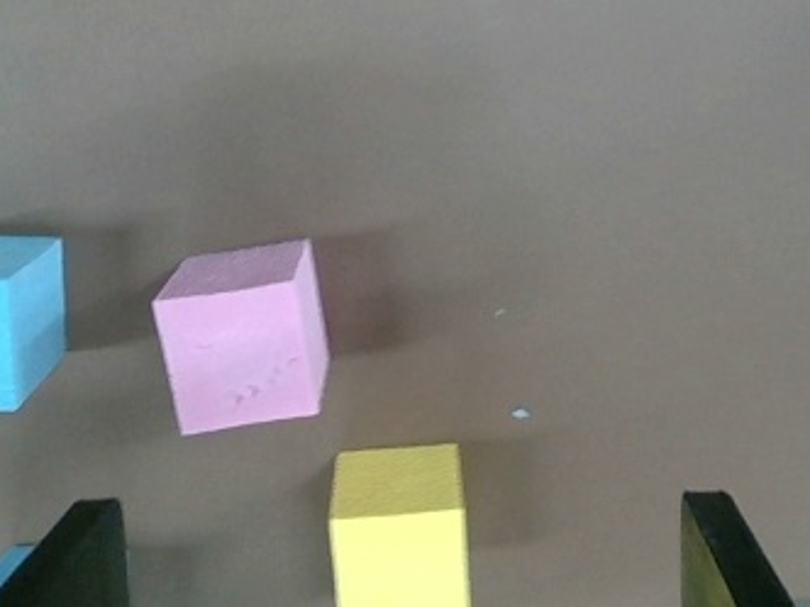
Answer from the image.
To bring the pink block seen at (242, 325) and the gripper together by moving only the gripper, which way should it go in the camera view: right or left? left
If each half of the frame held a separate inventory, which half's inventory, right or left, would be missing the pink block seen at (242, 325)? right
